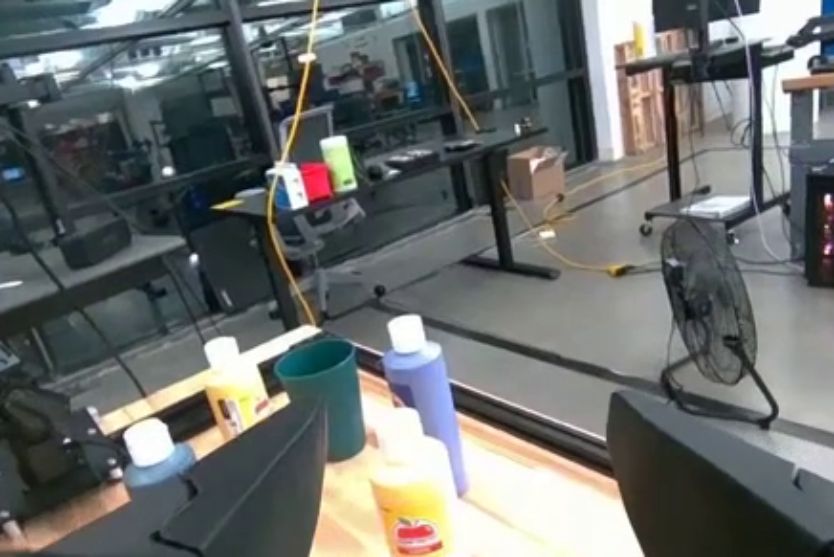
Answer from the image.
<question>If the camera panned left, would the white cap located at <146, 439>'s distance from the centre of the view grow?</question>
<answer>no</answer>
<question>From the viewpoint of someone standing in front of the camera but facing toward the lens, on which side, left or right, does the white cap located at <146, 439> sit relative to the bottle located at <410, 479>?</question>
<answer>right</answer>
